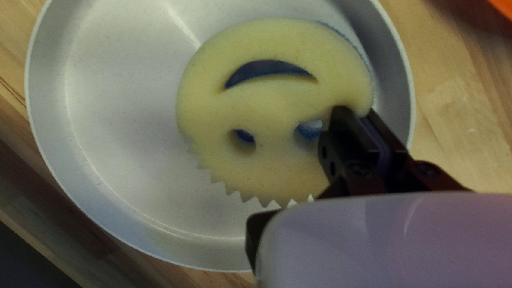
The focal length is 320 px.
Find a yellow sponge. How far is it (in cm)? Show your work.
Location: (271, 104)
Edges: (224, 183), (314, 21)
Size in pixels = √((314 − 224)² + (183 − 21)²) = 185 px
Real size ≈ 9.6 cm
Depth = focal length × real size ÷ size in pixels = 320 × 9.6 ÷ 185 = 16.6 cm
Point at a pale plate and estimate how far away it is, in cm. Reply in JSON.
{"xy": [108, 113], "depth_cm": 23.6}
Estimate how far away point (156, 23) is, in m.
0.202
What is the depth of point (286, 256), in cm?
6.7
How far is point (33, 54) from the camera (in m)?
0.199
